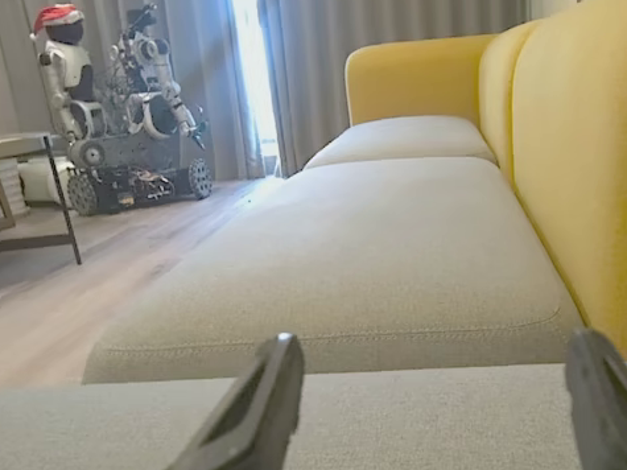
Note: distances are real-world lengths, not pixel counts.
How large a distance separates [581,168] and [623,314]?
0.20 meters

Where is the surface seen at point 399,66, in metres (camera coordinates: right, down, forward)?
(0.388, -0.745, 2.952)

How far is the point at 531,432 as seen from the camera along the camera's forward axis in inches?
14.21

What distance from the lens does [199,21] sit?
12.782 ft

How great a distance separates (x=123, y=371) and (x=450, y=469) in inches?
18.63

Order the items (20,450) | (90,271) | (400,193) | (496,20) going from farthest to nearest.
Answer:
1. (496,20)
2. (90,271)
3. (400,193)
4. (20,450)

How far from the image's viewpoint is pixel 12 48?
404.6 cm

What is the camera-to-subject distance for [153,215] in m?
3.25

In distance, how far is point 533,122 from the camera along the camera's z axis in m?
1.16

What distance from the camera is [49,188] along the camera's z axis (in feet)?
12.27

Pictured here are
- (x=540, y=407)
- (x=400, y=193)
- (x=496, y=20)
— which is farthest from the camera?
(x=496, y=20)

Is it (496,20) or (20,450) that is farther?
(496,20)

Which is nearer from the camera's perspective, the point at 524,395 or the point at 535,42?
the point at 524,395

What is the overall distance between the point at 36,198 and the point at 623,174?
11.995 ft

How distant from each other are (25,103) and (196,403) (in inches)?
157.66

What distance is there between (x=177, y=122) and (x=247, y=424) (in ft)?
11.87

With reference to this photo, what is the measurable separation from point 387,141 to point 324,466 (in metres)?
1.79

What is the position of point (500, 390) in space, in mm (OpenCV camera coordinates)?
(128, 106, 427)

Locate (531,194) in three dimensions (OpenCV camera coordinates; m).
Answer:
(0.405, -0.077, 1.178)

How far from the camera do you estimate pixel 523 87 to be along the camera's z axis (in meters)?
1.36

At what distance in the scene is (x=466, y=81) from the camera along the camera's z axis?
2809mm

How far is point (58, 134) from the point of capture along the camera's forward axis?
12.962ft

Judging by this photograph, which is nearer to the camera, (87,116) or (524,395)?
(524,395)
